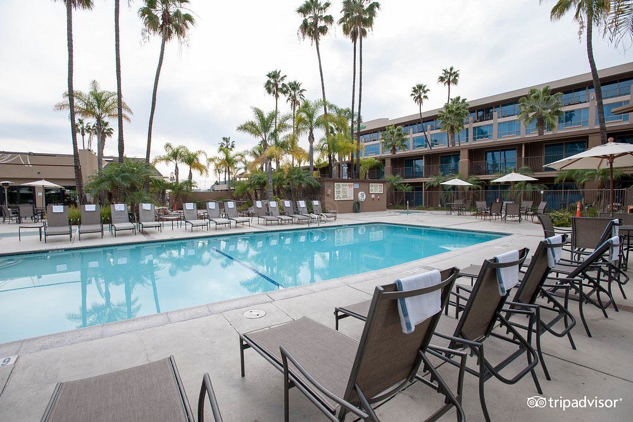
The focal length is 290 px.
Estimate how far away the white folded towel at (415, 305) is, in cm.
136.2
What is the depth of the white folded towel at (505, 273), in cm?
186.7
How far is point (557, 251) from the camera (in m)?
2.35
